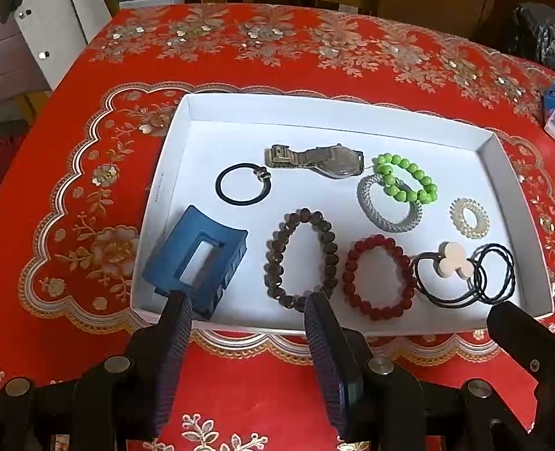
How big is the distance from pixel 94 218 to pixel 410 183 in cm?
28.5

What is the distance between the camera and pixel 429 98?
0.383 metres

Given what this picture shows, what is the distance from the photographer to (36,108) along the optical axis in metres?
1.042

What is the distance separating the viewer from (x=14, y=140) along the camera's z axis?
0.702m

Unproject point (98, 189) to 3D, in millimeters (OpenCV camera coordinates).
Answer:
(-159, -32, 274)

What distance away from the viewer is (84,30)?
1.944 ft

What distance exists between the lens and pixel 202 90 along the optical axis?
13.75 inches

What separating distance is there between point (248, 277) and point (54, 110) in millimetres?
306

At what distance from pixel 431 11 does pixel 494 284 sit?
81.3 centimetres

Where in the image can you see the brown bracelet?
(301, 259)

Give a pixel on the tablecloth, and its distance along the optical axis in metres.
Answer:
(251, 391), 0.207 metres

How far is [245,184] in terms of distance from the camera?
28.5 centimetres

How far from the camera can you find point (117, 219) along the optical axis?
0.857ft

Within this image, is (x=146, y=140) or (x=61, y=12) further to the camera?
(x=61, y=12)

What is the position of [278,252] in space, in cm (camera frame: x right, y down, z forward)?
(0.1, 1.9, 25.1)

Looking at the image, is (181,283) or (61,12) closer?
(181,283)

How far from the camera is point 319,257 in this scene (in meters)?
0.255

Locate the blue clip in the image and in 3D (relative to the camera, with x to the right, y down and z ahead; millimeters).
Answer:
[195,261], at (-60, 26, 247)

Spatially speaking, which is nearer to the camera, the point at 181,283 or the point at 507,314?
the point at 507,314

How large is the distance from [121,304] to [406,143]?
304mm
